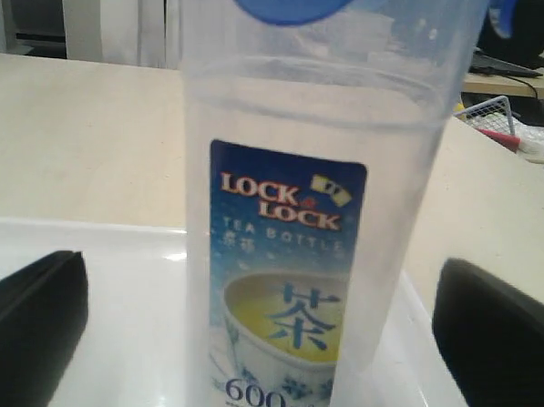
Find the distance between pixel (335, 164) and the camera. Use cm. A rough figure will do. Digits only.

9

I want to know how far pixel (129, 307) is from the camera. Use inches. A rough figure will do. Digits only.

9

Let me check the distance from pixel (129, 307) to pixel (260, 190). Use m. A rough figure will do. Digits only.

0.15

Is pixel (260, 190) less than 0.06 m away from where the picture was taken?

nope

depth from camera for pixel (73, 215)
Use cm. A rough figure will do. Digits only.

29

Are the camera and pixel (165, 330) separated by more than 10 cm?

yep

